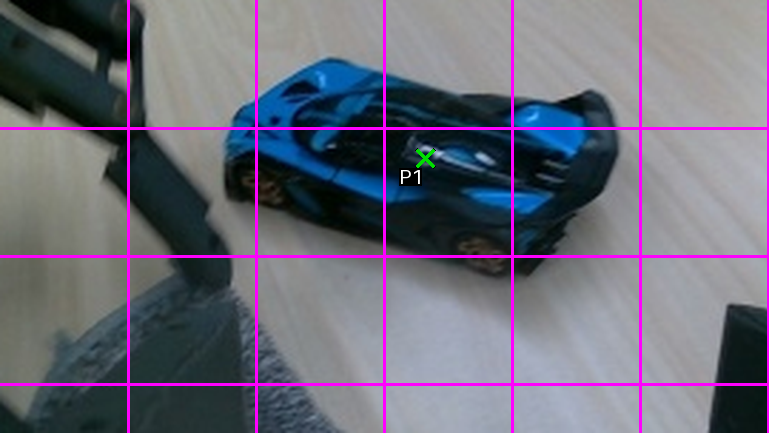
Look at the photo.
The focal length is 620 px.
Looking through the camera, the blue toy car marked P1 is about 21.0 cm away.
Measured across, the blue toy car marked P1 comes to 6.0 cm.
